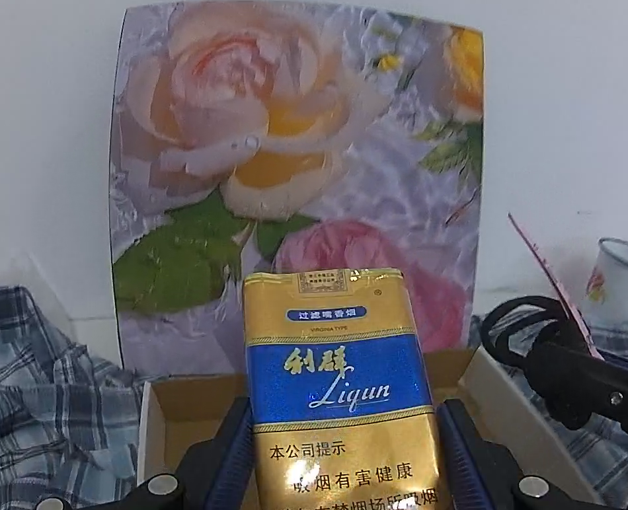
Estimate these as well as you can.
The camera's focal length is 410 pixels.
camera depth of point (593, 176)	44.3 centimetres
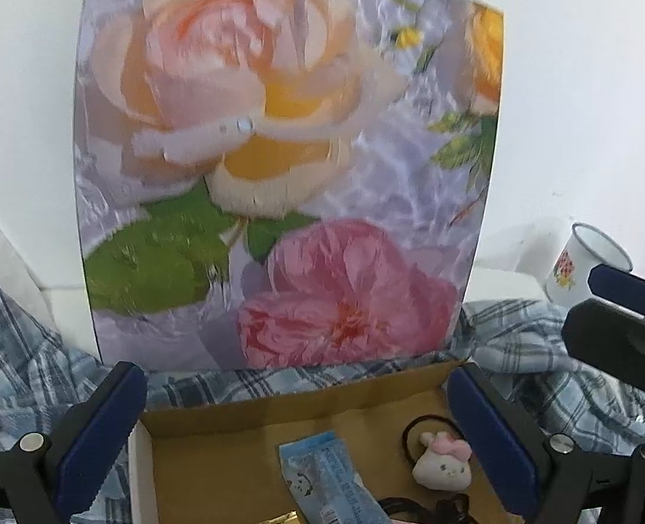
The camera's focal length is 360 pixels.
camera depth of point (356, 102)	21.2 centimetres
